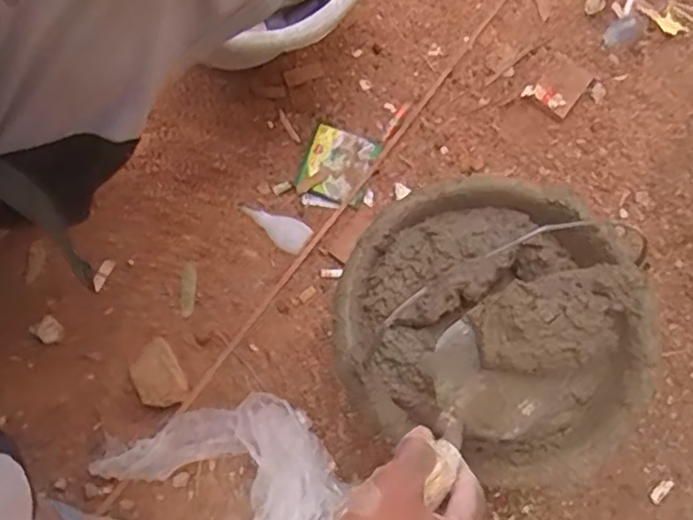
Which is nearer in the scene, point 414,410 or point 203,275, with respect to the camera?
point 414,410

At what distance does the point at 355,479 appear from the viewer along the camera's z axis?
653 mm

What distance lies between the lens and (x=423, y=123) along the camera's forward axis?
2.557ft

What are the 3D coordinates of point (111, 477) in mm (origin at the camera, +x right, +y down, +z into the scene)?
(-226, 209, 649)

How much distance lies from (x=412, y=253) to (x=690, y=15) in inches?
21.22

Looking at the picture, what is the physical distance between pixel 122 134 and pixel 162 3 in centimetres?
9.2

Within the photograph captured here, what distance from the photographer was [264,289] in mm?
715

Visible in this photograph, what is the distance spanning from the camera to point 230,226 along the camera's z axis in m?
0.735

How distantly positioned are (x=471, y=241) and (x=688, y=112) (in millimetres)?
412

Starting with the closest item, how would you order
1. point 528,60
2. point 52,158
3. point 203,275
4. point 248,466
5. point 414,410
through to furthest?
point 52,158, point 414,410, point 248,466, point 203,275, point 528,60

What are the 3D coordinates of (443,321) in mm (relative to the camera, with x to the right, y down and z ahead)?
(81, 51, 564)

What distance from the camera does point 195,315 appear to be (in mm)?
708

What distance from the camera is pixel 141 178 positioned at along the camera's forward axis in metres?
0.723

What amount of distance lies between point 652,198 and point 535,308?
38.8 centimetres

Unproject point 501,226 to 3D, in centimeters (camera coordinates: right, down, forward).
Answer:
(13.5, -2.9, 59.0)

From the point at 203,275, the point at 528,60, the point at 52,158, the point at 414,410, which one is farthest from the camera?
the point at 528,60

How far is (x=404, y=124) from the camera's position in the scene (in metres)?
0.776

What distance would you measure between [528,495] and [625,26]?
0.564m

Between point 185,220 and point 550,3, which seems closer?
point 185,220

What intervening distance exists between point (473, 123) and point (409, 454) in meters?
0.485

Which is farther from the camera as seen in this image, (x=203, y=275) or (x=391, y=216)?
(x=203, y=275)

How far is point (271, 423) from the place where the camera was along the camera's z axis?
61.9 cm

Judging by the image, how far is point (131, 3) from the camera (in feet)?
1.153
